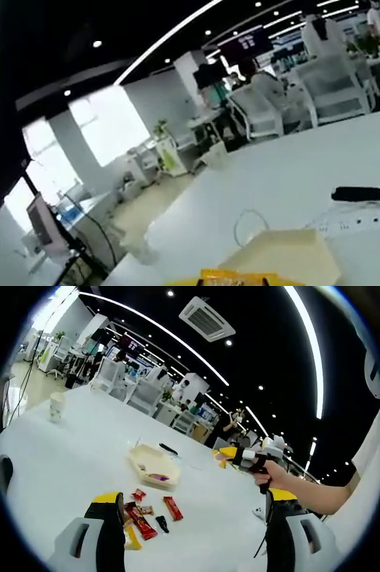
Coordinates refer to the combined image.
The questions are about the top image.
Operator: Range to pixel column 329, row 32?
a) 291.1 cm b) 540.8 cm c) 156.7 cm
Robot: c
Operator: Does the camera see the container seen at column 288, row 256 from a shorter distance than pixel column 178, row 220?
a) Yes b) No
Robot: a
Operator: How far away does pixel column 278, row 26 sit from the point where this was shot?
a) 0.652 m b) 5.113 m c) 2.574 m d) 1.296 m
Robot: b
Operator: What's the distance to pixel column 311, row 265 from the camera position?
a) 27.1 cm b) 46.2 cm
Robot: a
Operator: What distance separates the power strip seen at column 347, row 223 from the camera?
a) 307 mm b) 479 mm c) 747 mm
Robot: a
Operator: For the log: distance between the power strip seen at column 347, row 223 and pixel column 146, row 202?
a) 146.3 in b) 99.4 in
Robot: a
